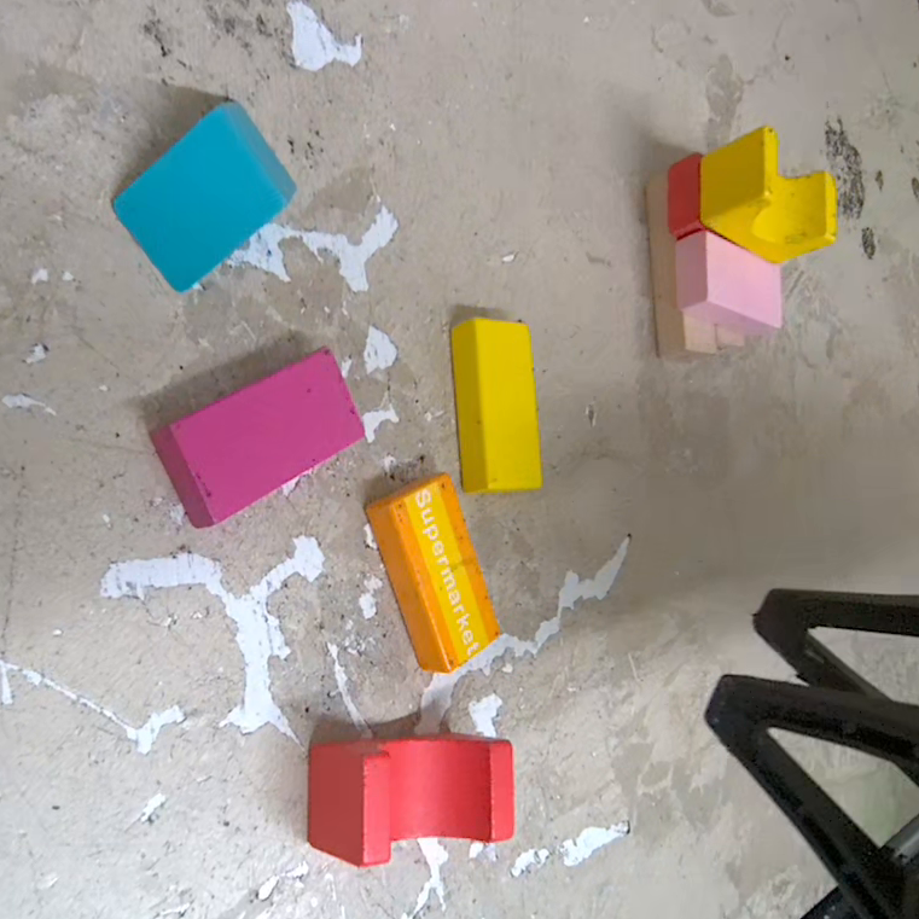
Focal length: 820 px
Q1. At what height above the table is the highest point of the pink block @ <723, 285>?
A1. 3.1 centimeters

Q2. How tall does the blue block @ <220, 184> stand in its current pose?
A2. 2.8 centimeters

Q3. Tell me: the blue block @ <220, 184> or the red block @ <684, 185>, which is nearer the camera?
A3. the blue block

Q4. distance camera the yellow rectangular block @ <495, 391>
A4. 29.3 centimeters

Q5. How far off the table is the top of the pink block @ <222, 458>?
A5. 1.5 centimeters

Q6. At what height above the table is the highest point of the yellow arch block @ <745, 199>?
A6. 5.9 centimeters

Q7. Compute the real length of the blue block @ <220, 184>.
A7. 4.5 centimeters

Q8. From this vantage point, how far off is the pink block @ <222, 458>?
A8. 22.9 centimeters

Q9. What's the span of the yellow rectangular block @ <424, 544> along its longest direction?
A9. 5.8 centimeters

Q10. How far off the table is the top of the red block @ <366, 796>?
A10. 2.9 centimeters

